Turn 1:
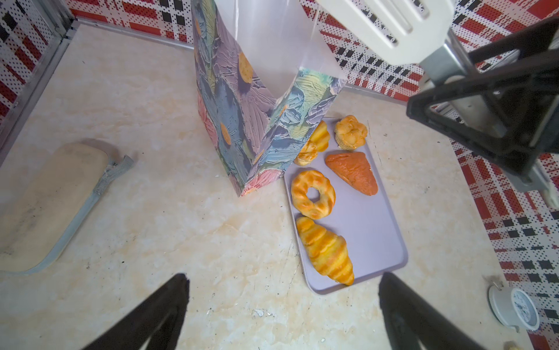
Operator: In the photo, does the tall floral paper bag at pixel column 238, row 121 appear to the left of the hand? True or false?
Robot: True
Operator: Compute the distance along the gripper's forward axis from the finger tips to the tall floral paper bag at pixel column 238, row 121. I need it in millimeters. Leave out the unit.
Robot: 186
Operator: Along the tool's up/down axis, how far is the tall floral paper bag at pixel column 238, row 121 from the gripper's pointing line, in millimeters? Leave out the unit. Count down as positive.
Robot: -31
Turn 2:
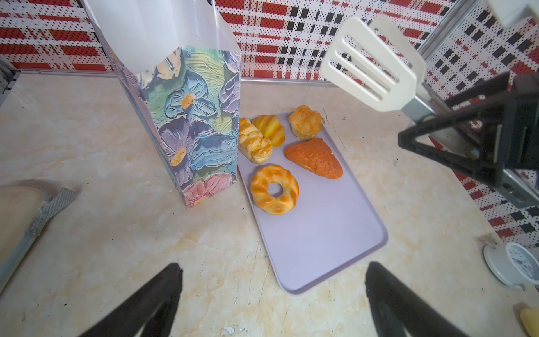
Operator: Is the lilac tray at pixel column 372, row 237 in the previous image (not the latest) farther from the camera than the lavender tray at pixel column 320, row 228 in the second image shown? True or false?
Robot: True
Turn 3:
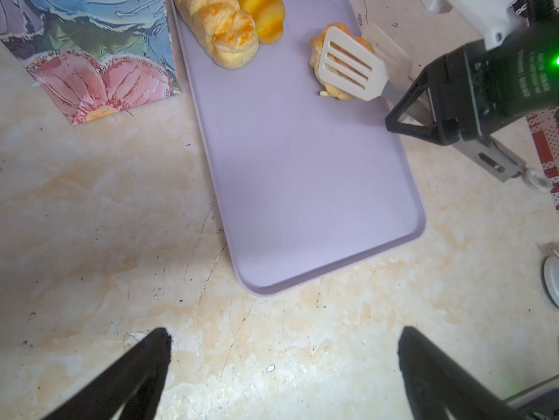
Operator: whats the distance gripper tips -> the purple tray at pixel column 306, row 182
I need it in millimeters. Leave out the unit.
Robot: 215
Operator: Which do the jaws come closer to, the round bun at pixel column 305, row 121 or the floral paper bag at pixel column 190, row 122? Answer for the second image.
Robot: floral paper bag
